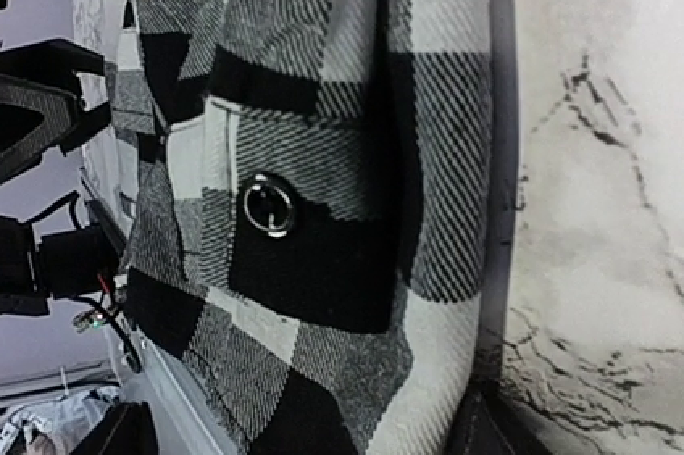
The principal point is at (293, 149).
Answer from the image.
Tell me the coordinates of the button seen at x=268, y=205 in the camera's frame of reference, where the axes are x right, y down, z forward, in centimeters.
-0.5, 1.0, 10.1

